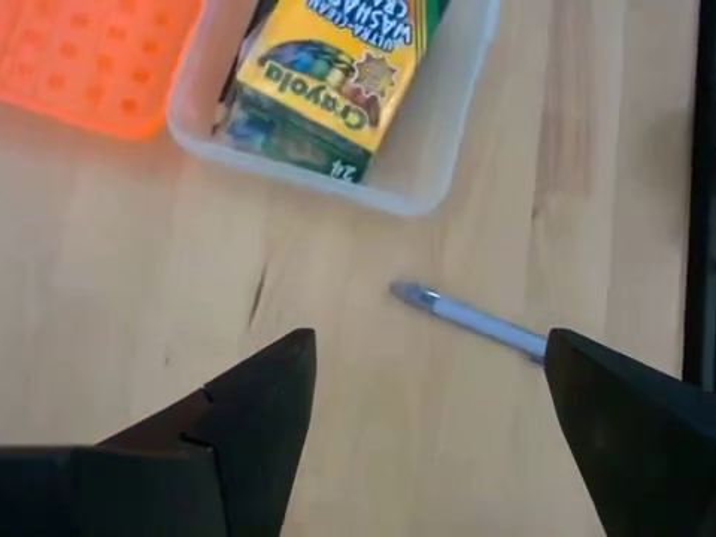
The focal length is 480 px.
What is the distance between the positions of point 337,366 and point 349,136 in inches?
4.38

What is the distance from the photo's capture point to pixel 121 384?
0.23 metres

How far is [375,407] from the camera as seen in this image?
239 millimetres

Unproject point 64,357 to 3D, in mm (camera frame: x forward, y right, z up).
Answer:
(234, -138, -42)

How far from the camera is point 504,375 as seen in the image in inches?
9.67

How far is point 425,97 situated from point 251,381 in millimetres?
222

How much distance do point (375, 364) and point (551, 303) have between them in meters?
0.10

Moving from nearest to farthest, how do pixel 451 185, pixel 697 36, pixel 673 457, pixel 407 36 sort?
pixel 673 457, pixel 407 36, pixel 451 185, pixel 697 36

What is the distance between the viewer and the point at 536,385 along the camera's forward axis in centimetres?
24.6

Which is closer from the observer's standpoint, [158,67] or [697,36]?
[158,67]

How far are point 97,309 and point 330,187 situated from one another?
0.416 ft

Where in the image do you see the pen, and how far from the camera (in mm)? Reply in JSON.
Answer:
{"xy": [478, 319], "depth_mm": 240}

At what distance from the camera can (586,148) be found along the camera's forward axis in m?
0.27

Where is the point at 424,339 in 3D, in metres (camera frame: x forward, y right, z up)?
(0.246, 0.034, -0.036)

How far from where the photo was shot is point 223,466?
0.215 ft

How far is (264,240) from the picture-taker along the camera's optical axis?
24.8 cm

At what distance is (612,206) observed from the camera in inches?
10.41

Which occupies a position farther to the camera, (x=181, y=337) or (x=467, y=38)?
(x=467, y=38)
